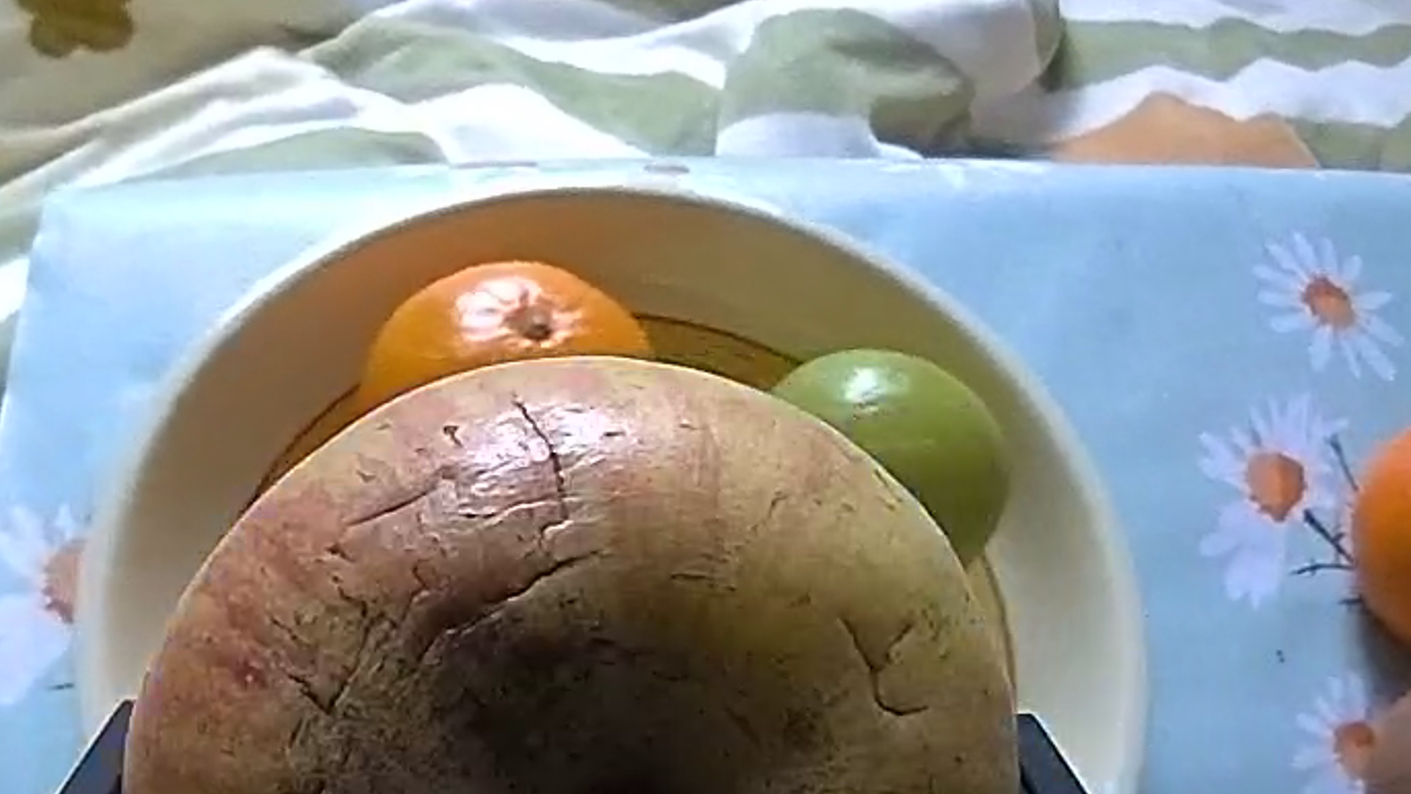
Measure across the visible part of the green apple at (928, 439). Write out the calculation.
True size ≈ 4.4 cm
Edge pixels: (831, 354), (1004, 506)
Size in the image = sqrt((1004 - 831)^2 + (506 - 354)^2) = 230 px
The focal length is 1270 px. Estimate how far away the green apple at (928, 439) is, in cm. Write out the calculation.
Distance from the camera = focal length * true size / size in the image = 1270 * 4.4 / 230 = 24.3 cm
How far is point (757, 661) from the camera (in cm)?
8.2
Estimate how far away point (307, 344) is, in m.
0.26
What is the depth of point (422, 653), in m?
0.08
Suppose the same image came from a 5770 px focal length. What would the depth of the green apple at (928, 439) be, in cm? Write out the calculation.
Distance from the camera = focal length * true size / size in the image = 5770 * 4.4 / 230 = 110.4 cm
